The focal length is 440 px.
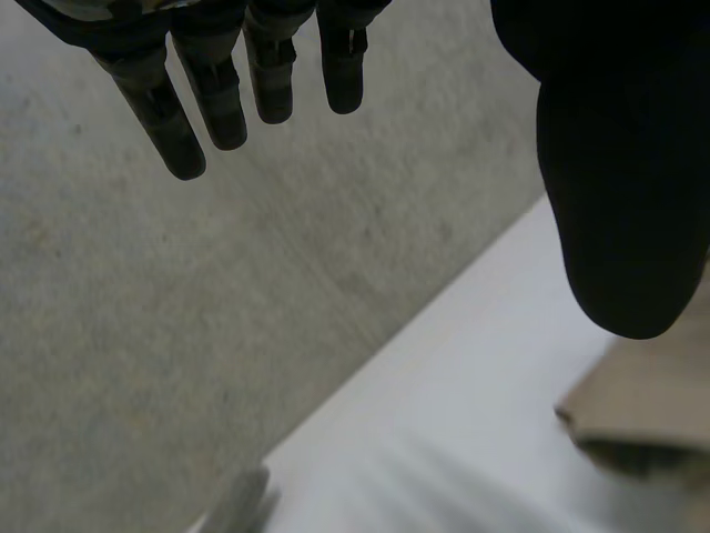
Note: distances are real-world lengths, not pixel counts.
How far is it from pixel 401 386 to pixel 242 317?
0.241m

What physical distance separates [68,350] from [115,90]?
33.8 cm

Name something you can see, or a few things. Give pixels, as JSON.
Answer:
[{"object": "tan garment", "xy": [656, 401]}]

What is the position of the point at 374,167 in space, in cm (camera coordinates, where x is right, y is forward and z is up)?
(2.9, 68.3, 16.2)

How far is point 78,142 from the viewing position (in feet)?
1.797

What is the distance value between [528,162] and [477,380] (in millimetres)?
518

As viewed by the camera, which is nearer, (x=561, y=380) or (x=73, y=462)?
(x=561, y=380)

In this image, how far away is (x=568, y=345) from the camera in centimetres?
36.7

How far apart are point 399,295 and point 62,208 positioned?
0.473 meters

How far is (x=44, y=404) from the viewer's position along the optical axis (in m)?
0.519

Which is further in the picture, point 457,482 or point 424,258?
point 424,258

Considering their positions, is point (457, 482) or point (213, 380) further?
point (213, 380)

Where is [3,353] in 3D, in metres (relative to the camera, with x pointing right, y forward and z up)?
(-0.415, 0.509, -0.098)

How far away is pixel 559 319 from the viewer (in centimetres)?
40.9

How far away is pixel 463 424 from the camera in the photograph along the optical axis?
372mm

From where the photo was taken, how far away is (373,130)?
68.6 centimetres

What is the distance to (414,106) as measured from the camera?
714 millimetres

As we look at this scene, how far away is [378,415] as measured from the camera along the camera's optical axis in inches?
19.11
